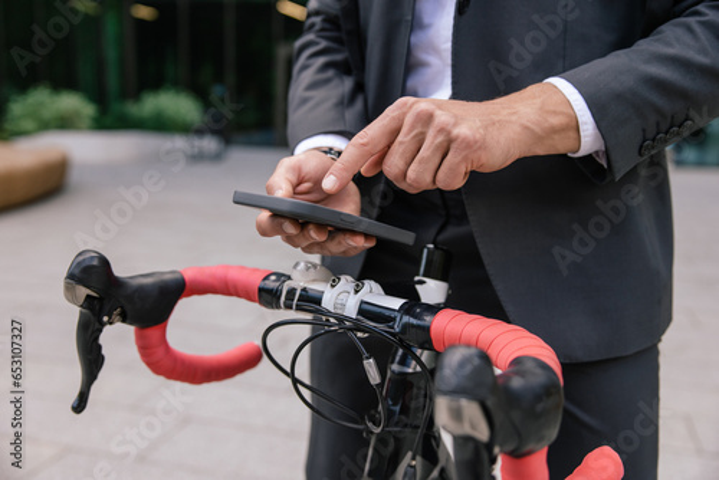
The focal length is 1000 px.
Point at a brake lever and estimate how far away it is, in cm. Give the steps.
Location: (89, 316)
Opposite edges: (82, 411), (91, 252)
Size in the image = sqrt((91 - 82)^2 + (411 - 252)^2) = 159 px
True size ≈ 13.2 cm
Distance from the camera = focal length * true size / size in the image = 1000 * 13.2 / 159 = 83.0 cm
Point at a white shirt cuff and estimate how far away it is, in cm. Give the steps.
Location: (584, 121)
Opposite edges: (561, 78), (604, 165)
Size in the image = sqrt((604 - 561)^2 + (165 - 78)^2) = 97 px
True size ≈ 8.0 cm
Distance from the camera = focal length * true size / size in the image = 1000 * 8.0 / 97 = 82.5 cm
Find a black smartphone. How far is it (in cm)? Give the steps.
Location: (322, 216)
Opposite edges: (233, 196), (413, 237)
Size in the image = sqrt((413 - 233)^2 + (237 - 196)^2) = 185 px
True size ≈ 14.3 cm
Distance from the camera = focal length * true size / size in the image = 1000 * 14.3 / 185 = 77.3 cm
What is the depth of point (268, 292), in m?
0.876
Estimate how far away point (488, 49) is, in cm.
92.4
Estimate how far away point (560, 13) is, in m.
0.897
